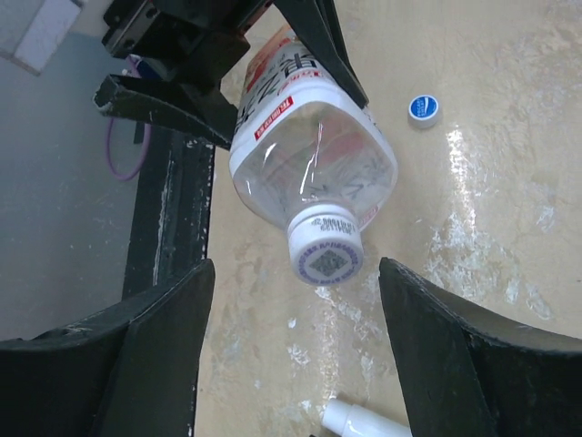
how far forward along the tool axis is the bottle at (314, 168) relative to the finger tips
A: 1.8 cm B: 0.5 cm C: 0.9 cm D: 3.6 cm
D: 3.6 cm
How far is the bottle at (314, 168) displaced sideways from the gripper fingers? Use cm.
0.8 cm right
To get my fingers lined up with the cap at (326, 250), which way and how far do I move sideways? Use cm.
1.2 cm right
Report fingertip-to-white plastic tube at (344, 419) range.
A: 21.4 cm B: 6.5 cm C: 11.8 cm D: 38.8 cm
A: 21.4 cm
